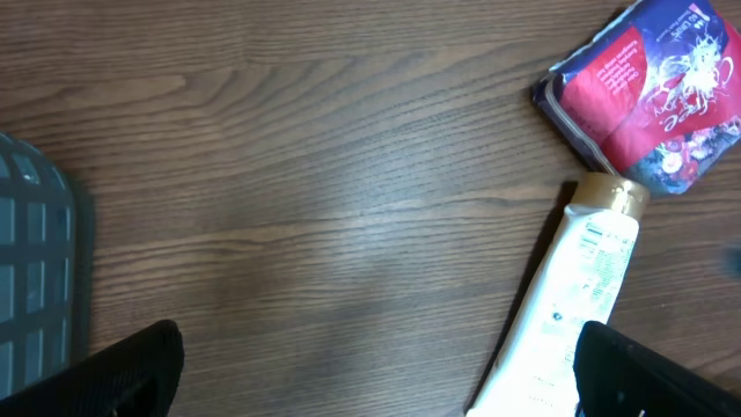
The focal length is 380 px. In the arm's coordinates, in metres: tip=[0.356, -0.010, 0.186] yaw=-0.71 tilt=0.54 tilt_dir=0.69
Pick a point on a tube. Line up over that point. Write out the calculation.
Tube: pixel (528, 388)
Spot straight below the gripper: (345, 272)
Error right in the picture ≈ 0.136 m
Error up in the picture ≈ -0.083 m
Picture right, in the arm's axes = (cos(yaw), sin(yaw)) = (cos(-0.71), sin(-0.71)) = (0.758, -0.652)
Picture up, in the arm's axes = (-sin(yaw), cos(yaw)) = (0.652, 0.758)
Move = error right * picture right + error up * picture up = 0.136 * (0.758, -0.652) + (-0.083) * (0.652, 0.758) = (0.049, -0.152) m
Target = tip + move = (0.356, -0.010) + (0.049, -0.152) = (0.405, -0.162) m
Length of the move = sqrt(0.049^2 + (-0.152)^2) = 0.160 m
Already lined up (within 0.02 m)? 0.160 >= 0.02, so no
